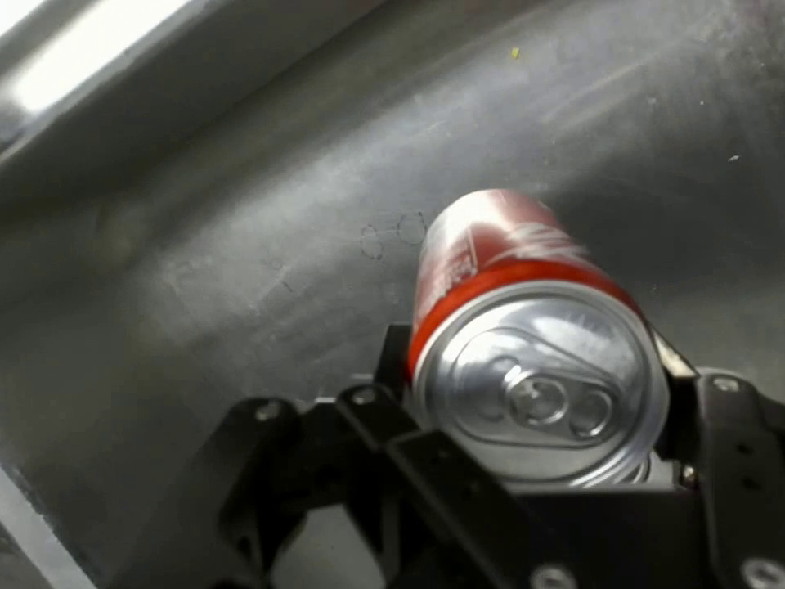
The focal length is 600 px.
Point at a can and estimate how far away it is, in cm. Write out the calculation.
Location: (539, 383)
Edges: (413, 325), (657, 355)
Apparent size = sqrt((657 - 413)^2 + (355 - 325)^2) = 246 px
True size ≈ 5.5 cm
Distance from the camera = focal length * true size / apparent size = 600 * 5.5 / 246 = 13.4 cm
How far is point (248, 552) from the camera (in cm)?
9.0
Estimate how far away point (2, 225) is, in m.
0.23
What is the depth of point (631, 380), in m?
0.13
